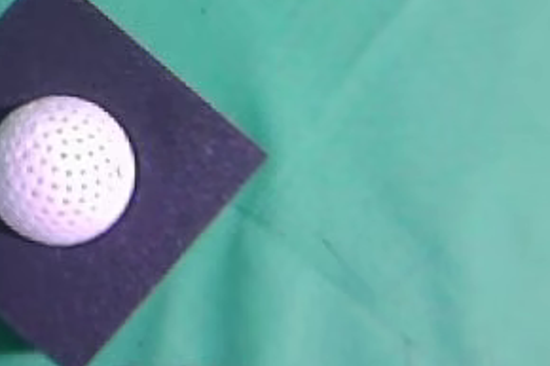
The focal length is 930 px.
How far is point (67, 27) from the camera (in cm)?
25.8
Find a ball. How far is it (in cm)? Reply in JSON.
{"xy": [57, 171], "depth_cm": 23.9}
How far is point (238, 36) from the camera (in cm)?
34.3
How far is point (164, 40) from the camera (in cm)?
34.1
